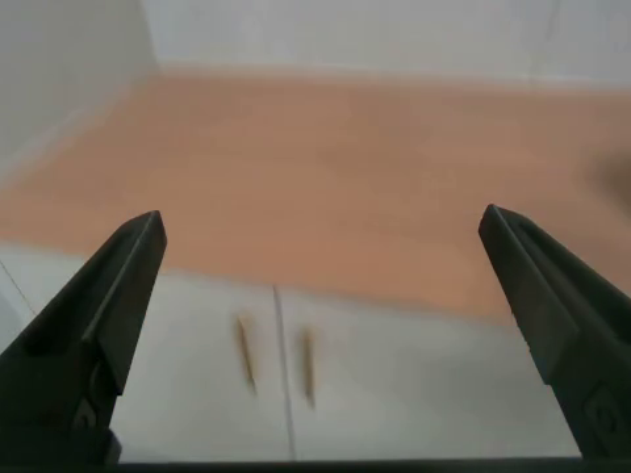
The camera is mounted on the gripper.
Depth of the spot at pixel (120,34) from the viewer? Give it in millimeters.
It's roughly 832 millimeters from the lens.
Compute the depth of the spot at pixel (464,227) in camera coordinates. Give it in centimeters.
I'd estimate 49.0 centimeters.
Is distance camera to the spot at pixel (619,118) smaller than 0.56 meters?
No
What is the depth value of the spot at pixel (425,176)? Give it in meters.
Somewhere near 0.572 meters.
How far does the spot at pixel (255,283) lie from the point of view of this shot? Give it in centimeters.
Looks like 43.8 centimeters.
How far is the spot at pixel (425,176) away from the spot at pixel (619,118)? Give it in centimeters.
39.2 centimeters or so.
